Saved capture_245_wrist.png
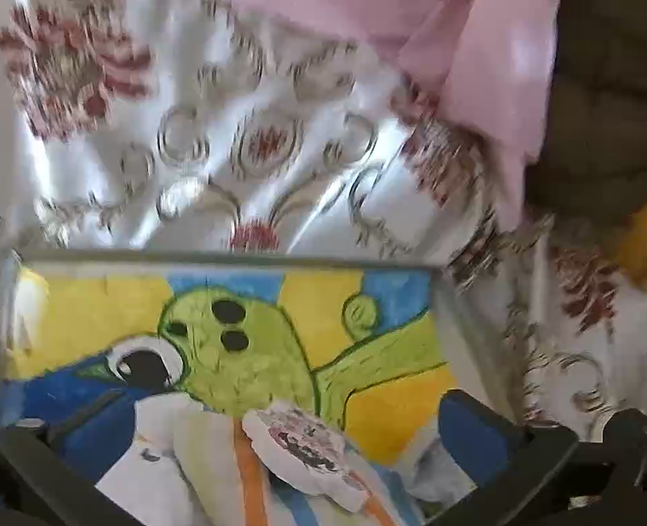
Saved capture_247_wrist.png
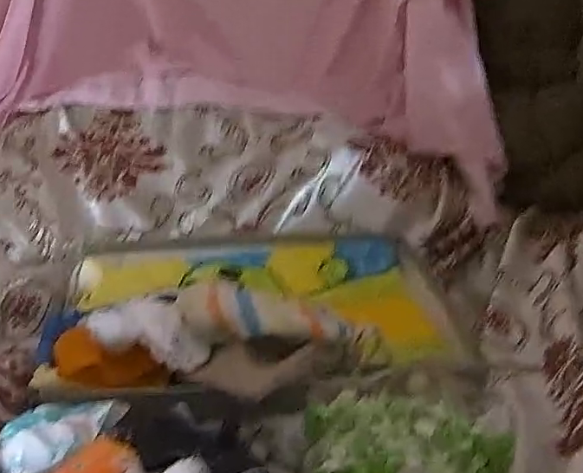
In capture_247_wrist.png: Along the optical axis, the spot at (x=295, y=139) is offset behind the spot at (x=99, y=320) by 0.38 m.
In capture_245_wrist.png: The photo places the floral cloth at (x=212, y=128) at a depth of 0.42 m.
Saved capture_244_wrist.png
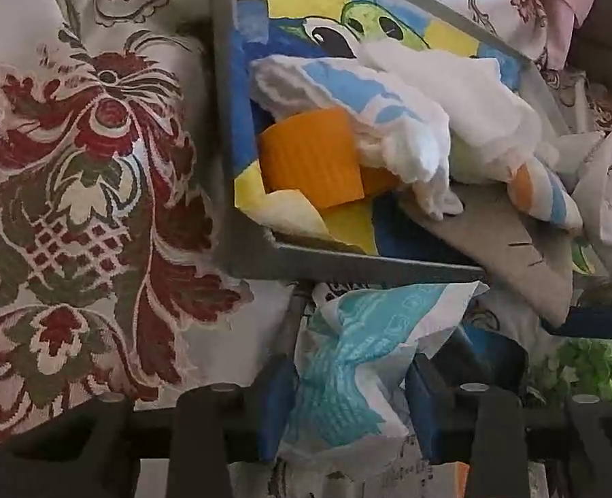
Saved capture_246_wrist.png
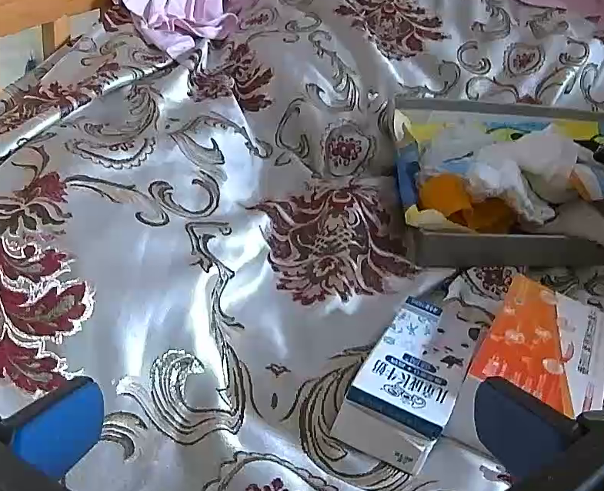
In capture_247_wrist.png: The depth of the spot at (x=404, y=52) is 0.92 m.
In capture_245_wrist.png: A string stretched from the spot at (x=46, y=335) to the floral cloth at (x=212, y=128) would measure 0.22 m.
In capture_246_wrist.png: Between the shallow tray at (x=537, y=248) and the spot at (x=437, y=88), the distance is 0.32 m.
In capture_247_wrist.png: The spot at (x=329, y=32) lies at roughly 1.13 m from the camera.
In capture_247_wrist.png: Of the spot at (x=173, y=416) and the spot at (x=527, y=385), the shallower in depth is the spot at (x=173, y=416).
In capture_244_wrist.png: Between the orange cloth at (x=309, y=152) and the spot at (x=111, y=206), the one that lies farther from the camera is the orange cloth at (x=309, y=152).
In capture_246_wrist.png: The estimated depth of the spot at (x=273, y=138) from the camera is 0.62 m.
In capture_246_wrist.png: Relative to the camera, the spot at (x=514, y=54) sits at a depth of 0.73 m.
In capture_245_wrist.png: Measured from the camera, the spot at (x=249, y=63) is 0.46 m away.
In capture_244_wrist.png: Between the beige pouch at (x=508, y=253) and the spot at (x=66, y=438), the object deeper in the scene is the beige pouch at (x=508, y=253).
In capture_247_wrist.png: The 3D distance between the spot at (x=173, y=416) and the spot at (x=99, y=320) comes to 0.09 m.
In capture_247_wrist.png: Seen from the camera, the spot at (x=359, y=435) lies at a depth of 0.38 m.
